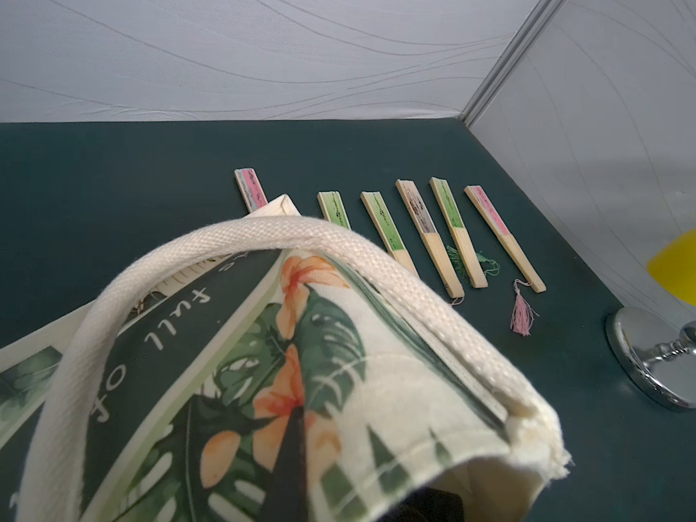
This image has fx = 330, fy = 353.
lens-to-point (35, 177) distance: 35 cm
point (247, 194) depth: 45 cm
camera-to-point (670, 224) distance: 60 cm
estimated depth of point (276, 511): 6 cm
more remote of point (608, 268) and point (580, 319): point (608, 268)
